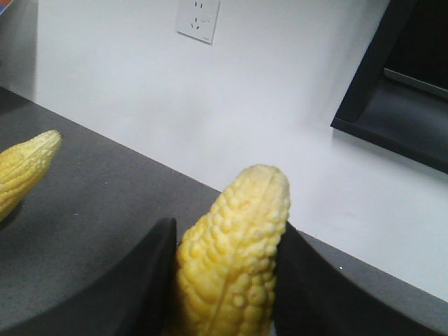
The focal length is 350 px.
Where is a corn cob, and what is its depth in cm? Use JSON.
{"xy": [225, 283], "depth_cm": 9.7}
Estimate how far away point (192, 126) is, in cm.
85.9
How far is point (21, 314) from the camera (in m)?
0.549
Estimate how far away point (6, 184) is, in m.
0.320
